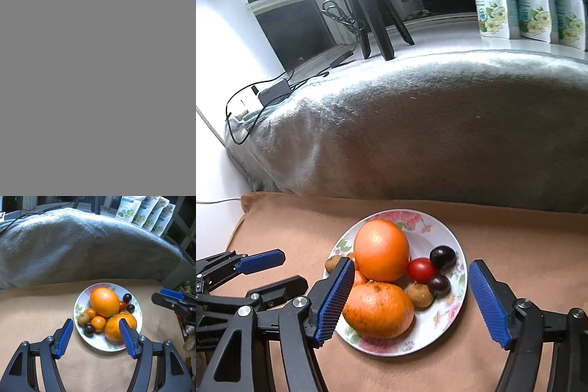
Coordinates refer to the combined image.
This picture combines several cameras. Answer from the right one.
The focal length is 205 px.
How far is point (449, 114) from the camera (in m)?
0.16
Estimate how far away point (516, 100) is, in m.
0.13
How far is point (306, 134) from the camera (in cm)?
22.4
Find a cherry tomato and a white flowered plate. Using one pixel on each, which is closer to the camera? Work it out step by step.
Cherry tomato: at (421, 270), depth ≈ 21.1 cm
White flowered plate: at (395, 348), depth ≈ 17.3 cm
Comparison: 17.3 < 21.1
Closer to the camera: white flowered plate
